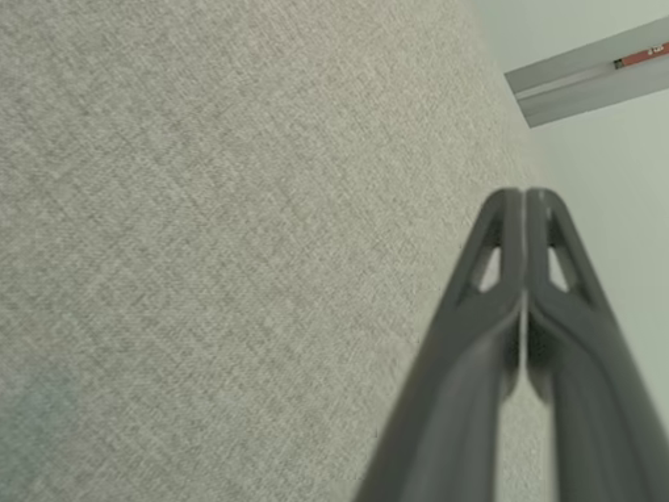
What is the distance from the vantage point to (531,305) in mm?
74

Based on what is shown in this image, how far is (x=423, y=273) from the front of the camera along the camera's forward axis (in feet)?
0.895

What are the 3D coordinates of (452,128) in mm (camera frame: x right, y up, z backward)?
(59, 63, -321)

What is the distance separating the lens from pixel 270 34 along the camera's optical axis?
22.8 cm

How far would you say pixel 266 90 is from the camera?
22.3 cm

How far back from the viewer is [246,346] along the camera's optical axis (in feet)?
0.655

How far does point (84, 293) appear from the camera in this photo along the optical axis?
169mm

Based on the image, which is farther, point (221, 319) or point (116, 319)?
point (221, 319)

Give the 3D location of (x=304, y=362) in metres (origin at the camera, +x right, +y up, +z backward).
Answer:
(-0.008, -0.034, -0.214)

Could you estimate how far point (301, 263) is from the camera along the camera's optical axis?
0.724ft

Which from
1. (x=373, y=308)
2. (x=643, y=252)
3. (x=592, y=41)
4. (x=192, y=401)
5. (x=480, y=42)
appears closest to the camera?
(x=192, y=401)

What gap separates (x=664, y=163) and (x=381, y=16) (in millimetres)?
574

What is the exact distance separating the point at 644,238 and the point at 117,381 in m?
0.778

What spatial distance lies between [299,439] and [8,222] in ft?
0.327

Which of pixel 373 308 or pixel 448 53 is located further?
pixel 448 53

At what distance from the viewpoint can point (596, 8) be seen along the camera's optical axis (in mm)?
647

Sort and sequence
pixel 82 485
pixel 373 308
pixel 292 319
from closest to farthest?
pixel 82 485 → pixel 292 319 → pixel 373 308

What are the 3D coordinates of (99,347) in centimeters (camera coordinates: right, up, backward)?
(-5.3, -2.2, -17.0)

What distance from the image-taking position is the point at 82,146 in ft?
0.568

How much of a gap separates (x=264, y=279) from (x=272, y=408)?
0.038 meters

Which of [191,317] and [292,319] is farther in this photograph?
[292,319]

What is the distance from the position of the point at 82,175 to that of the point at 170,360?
5.1 cm

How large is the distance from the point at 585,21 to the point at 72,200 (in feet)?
2.121
